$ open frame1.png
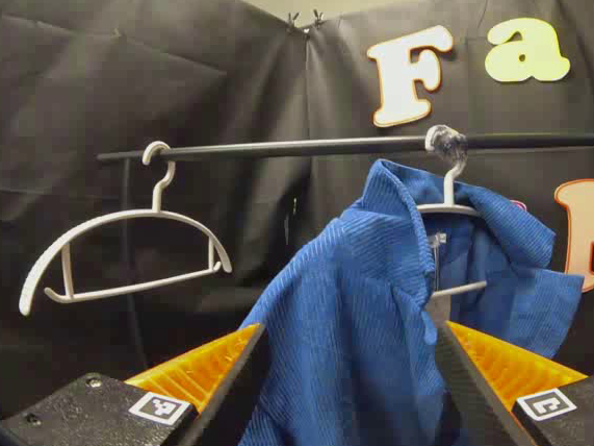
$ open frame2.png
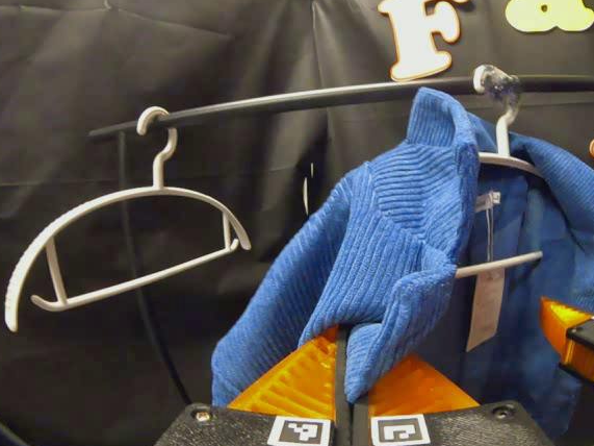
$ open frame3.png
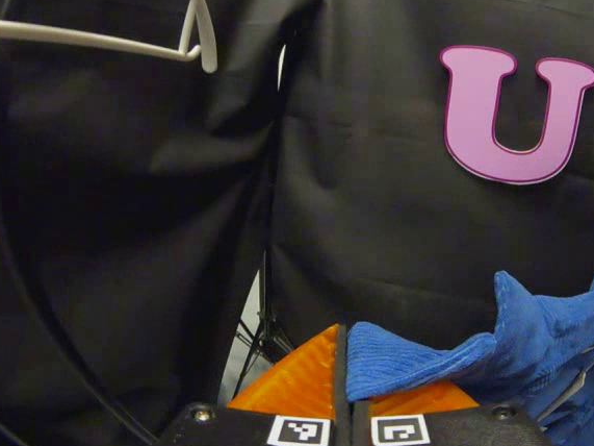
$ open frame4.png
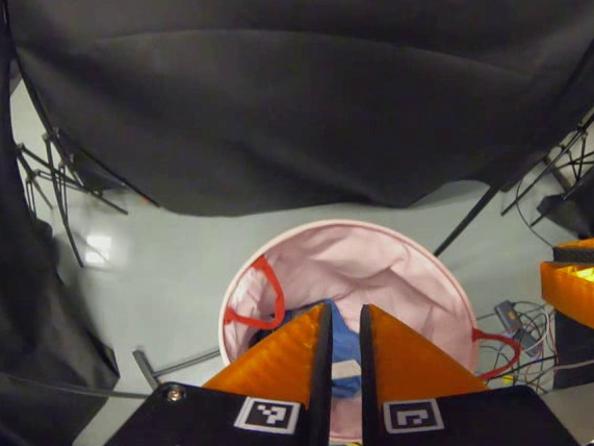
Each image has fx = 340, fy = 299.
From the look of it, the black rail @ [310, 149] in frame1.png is 13 inches from the camera.
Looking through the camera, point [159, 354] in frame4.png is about 35 inches away.
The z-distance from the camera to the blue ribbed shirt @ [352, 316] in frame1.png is 9 inches.
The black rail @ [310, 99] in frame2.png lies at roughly 10 inches from the camera.
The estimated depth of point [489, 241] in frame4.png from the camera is 40 inches.
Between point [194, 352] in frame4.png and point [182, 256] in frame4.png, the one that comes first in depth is point [194, 352] in frame4.png.
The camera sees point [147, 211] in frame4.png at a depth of 44 inches.
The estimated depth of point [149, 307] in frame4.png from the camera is 38 inches.
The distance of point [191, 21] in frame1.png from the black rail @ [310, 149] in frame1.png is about 28 inches.
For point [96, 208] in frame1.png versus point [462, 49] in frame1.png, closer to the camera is point [96, 208] in frame1.png.
